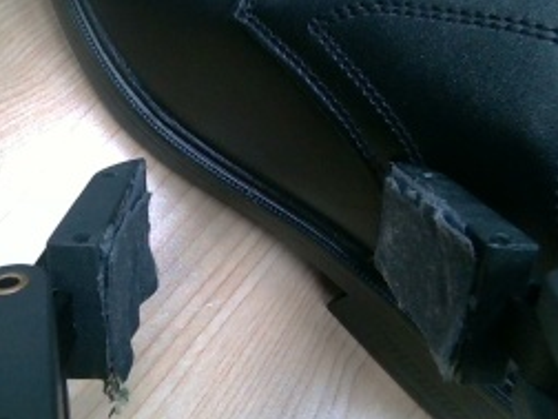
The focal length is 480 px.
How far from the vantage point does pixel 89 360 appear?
76 millimetres

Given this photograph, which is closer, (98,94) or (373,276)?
(373,276)

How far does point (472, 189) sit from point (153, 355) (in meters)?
0.091

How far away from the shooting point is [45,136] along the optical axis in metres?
0.140

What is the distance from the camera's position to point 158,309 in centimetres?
13.6

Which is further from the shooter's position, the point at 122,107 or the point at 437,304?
the point at 122,107

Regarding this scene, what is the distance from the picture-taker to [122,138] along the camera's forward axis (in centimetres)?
15.0

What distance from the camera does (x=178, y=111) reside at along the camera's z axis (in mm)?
141

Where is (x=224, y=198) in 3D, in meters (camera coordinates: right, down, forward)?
(-0.017, -0.004, 0.150)

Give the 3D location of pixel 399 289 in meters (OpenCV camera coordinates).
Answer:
(0.023, 0.016, 0.099)

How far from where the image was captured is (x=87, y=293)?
0.072 meters

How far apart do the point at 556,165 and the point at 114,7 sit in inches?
4.66

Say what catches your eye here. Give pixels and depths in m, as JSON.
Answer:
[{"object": "glossy black shoe", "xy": [368, 58], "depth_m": 0.107}]

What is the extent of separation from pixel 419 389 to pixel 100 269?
111mm

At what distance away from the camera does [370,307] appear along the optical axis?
0.129 meters

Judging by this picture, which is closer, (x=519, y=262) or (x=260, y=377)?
(x=519, y=262)

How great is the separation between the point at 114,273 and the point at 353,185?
53 millimetres

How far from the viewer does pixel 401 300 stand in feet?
0.323
